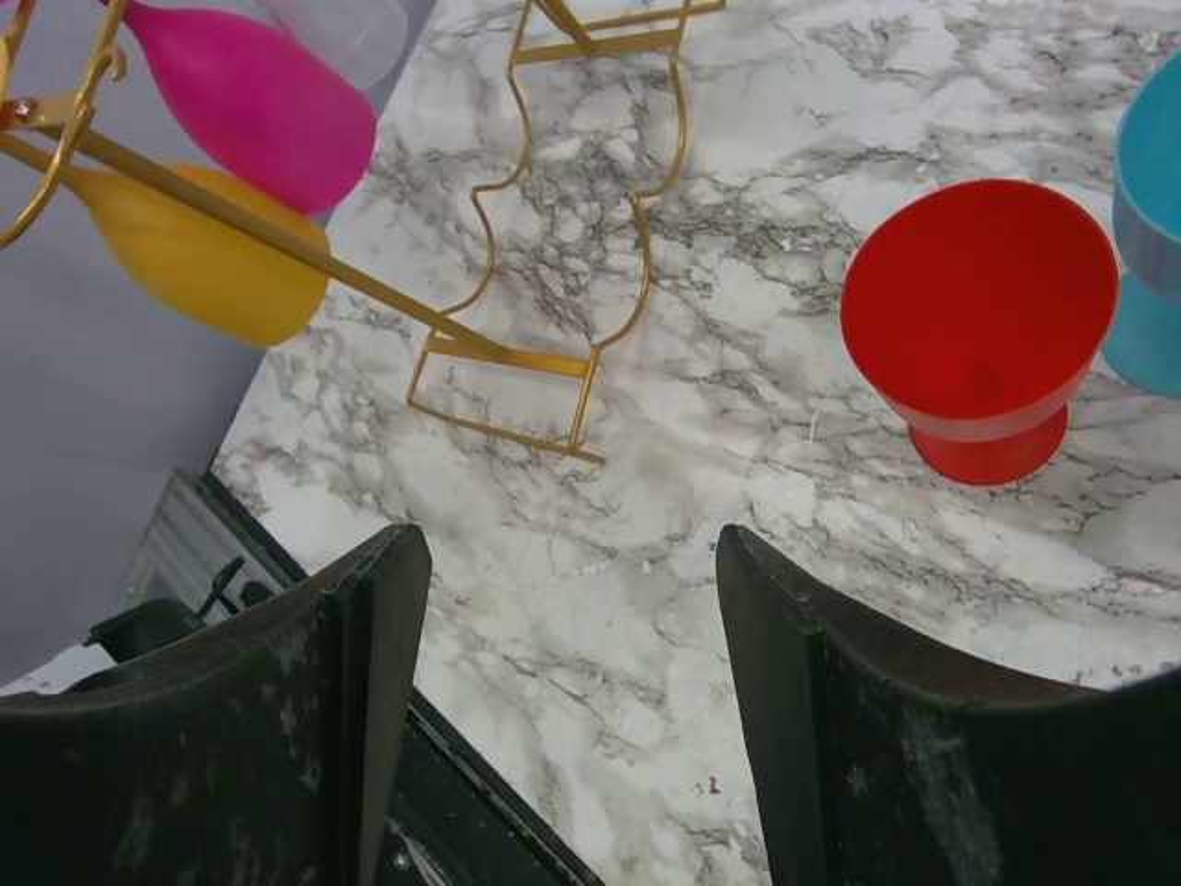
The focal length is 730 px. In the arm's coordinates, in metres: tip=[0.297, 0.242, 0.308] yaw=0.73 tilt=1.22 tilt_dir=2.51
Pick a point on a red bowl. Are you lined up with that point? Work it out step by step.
Red bowl: pixel (978, 303)
Where the gripper would land if lowered straight down: (862, 613)
Offset right in the image ≈ 0.081 m
Offset up in the image ≈ 0.103 m
Image right, in the arm's axes = (cos(yaw), sin(yaw)) = (cos(0.73), sin(0.73)) = (0.745, 0.667)
Image up, in the arm's axes = (-sin(yaw), cos(yaw)) = (-0.667, 0.745)
Move = offset right × image right + offset up × image up = 0.081 × (0.745, 0.667) + 0.103 × (-0.667, 0.745) = (-0.008, 0.131) m
Target = tip + move = (0.297, 0.242) + (-0.008, 0.131) = (0.289, 0.373) m
Length of the move = √((-0.008)² + 0.131²) = 0.131 m
Lined up (within 0.02 m)? 0.131 ≥ 0.02, so no
